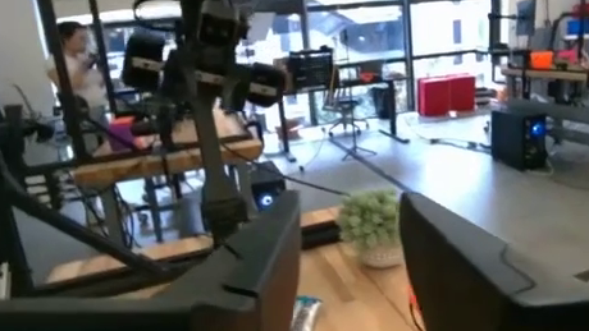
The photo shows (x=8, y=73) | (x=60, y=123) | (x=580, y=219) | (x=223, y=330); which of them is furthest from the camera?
(x=8, y=73)

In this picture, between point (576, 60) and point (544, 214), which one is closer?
point (544, 214)

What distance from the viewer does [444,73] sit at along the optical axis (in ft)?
17.355

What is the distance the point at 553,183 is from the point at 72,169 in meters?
3.282

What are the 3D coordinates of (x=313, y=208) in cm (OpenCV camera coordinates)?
(14.9, 33.2, 324.5)

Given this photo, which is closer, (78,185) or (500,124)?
(78,185)

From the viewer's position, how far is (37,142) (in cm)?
189.1

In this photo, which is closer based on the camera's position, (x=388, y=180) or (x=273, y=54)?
(x=388, y=180)

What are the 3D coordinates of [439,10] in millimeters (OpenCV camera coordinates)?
(1862, -1984, 5123)

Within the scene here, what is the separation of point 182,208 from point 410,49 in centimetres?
358.4

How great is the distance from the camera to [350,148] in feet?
15.830

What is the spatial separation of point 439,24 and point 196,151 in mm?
4405

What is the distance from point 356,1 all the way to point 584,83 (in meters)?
2.822

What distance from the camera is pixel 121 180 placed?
1.741 m

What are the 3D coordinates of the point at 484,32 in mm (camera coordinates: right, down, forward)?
(2517, -1761, 5263)

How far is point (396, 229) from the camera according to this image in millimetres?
718

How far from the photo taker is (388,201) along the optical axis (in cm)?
73.4

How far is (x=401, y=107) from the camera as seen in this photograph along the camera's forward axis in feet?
17.618

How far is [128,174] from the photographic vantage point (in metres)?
1.742

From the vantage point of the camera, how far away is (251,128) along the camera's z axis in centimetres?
213.2

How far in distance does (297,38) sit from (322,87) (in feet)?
3.041

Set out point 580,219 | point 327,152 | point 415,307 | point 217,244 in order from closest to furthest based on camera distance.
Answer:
point 415,307 → point 217,244 → point 580,219 → point 327,152

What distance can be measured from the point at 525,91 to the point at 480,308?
14.120ft
